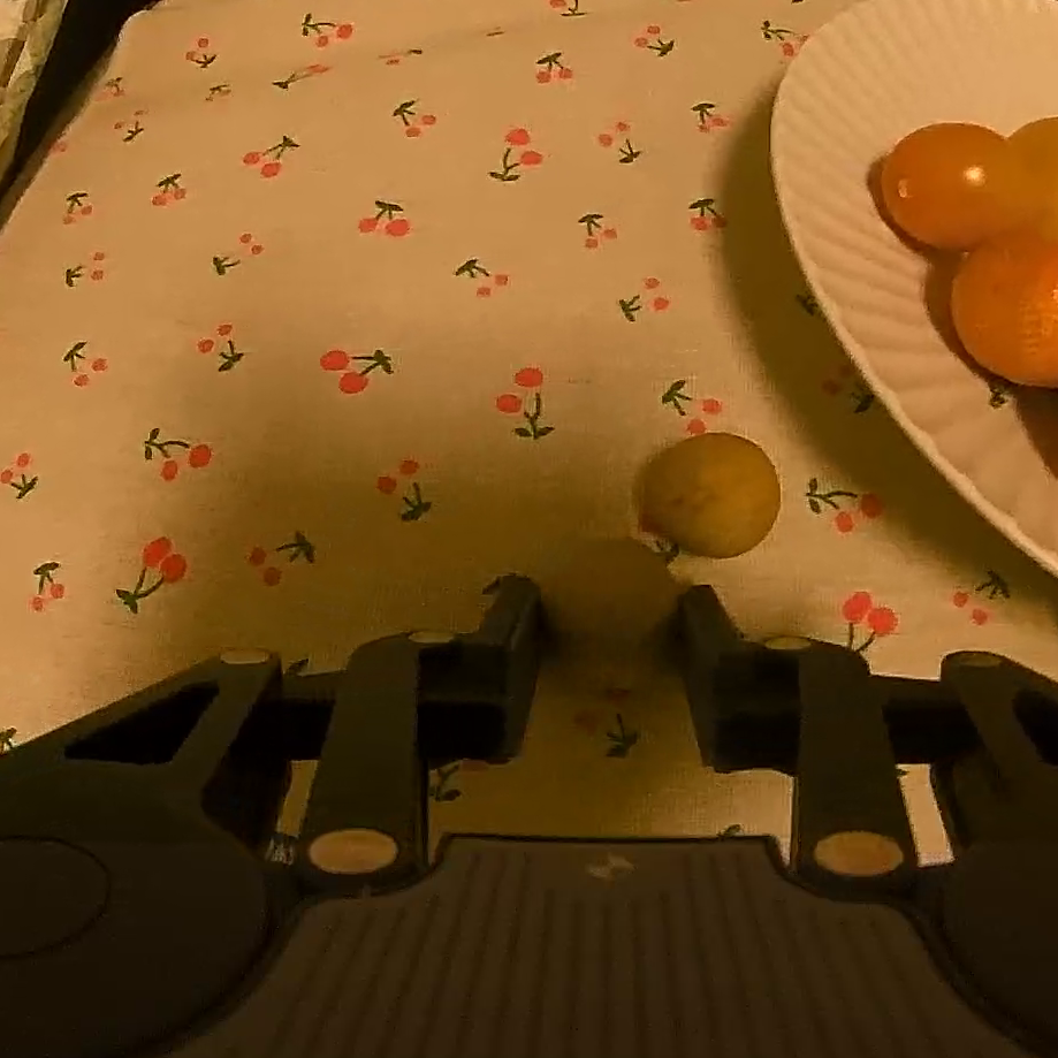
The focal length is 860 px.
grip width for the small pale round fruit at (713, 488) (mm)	27
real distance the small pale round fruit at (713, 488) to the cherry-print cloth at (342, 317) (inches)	4
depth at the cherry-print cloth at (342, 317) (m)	0.19
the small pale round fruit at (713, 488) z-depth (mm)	159
